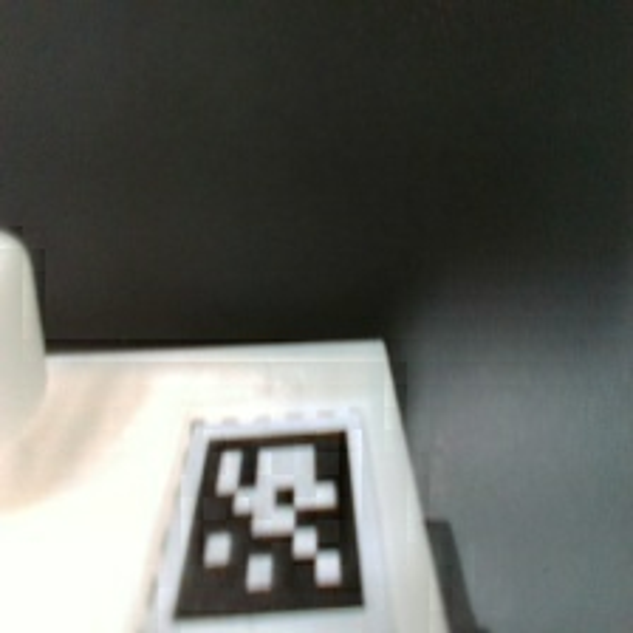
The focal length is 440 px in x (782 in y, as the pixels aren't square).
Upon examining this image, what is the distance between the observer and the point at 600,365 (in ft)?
0.303

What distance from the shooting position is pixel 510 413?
93mm

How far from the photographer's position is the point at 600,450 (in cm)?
9.6

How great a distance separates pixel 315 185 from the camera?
0.270ft

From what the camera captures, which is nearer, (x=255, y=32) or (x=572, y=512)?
(x=255, y=32)

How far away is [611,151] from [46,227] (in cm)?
10.5

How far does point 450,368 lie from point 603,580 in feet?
0.160

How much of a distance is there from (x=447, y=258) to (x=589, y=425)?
38 mm

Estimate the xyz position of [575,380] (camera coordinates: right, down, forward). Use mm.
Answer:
(52, 8, 93)

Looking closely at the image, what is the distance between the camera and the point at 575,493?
97 mm

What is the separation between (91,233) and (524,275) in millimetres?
82

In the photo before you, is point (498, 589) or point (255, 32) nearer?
point (255, 32)

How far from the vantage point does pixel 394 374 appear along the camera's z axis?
90 millimetres

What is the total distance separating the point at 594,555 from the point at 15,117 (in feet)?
0.416

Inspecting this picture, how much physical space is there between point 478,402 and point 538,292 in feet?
0.055

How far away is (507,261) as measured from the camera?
0.087 meters

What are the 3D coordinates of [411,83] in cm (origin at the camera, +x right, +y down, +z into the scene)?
(1.6, -2.3, 8.0)

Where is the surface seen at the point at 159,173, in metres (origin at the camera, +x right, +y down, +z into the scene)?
(-0.029, -0.014, 0.080)

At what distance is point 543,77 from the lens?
8.1 centimetres

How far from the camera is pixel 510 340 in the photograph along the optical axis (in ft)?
0.296
